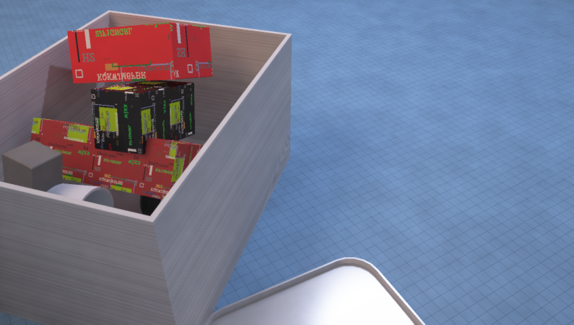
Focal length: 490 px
Seen from the camera, the spot at pixel (302, 321) lies at a depth of 22.8 inches.
Along the camera's viewing axis, the block at (33, 166) is 20.5 inches out.
The spot at pixel (51, 317) and the box at (141, 114) are 10.0 inches apart.
From where the picture was taken, the box at (141, 114) is about 22.1 inches away.
The spot at pixel (558, 147) appears at a camera distance of 34.1 inches.
As for the spot at pixel (405, 32) and the spot at pixel (348, 275), the farther away is the spot at pixel (405, 32).
